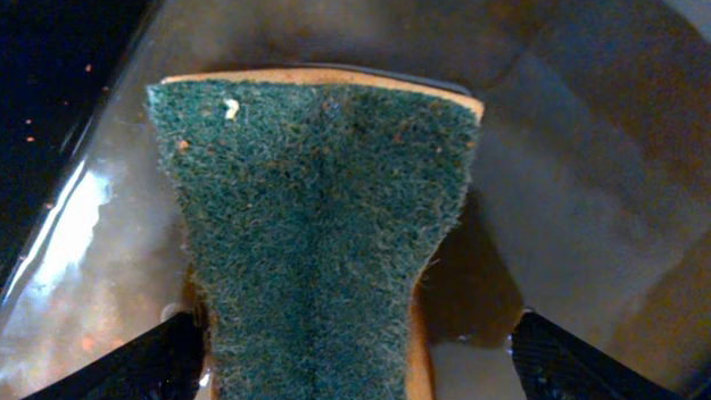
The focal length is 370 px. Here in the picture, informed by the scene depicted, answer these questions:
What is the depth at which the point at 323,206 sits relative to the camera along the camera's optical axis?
63 mm

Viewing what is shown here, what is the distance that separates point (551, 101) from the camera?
0.278 feet

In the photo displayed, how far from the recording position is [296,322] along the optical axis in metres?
0.069

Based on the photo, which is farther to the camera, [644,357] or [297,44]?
[644,357]

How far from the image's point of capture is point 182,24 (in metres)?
0.077

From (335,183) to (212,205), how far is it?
0.067 feet

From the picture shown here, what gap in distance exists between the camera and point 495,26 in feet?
0.263

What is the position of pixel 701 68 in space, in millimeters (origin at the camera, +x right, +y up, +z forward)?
(80, 30, 84)

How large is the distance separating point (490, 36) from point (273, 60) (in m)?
0.048

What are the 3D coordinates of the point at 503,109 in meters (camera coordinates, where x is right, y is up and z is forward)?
(0.034, 0.021, 0.085)

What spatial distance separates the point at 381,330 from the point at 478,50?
63 mm

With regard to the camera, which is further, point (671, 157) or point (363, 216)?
point (671, 157)

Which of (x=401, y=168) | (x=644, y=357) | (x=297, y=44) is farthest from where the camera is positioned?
(x=644, y=357)

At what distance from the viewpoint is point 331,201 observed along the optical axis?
0.207ft

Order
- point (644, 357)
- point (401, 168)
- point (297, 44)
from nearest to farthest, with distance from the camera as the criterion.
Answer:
point (401, 168), point (297, 44), point (644, 357)

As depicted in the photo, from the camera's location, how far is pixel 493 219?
91 mm

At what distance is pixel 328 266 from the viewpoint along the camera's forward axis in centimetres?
6.6

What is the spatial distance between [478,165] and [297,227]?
0.047 meters

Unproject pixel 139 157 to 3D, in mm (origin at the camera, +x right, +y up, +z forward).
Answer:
(-49, 10, 83)

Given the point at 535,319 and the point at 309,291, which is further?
the point at 535,319

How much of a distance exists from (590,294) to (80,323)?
0.437 ft

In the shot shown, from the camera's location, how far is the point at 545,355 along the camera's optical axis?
0.267 ft

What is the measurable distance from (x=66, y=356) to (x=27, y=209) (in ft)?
0.133
